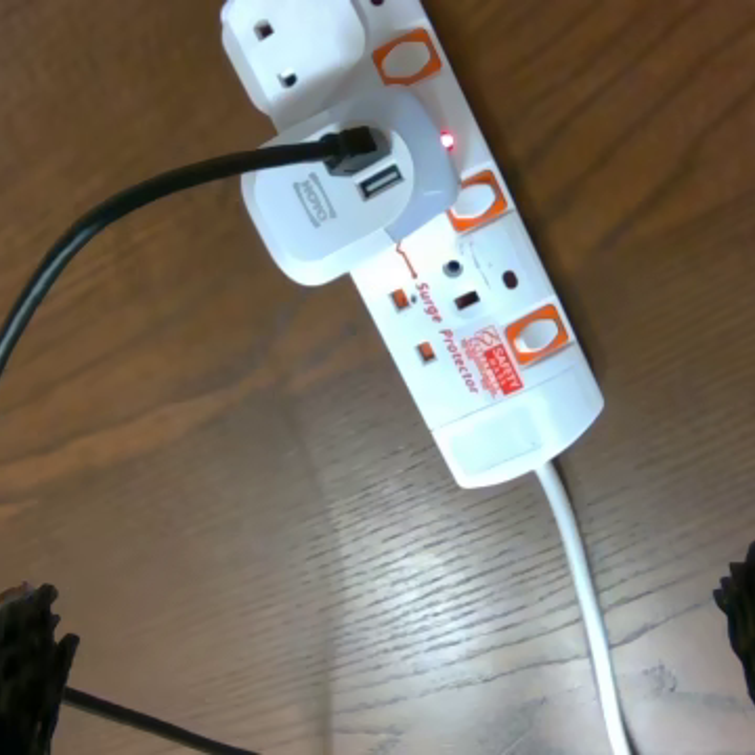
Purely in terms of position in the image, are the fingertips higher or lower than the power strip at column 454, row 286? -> lower
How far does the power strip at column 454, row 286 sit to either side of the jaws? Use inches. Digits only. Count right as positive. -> +1.2
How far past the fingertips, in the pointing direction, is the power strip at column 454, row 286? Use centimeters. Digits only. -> 16.9
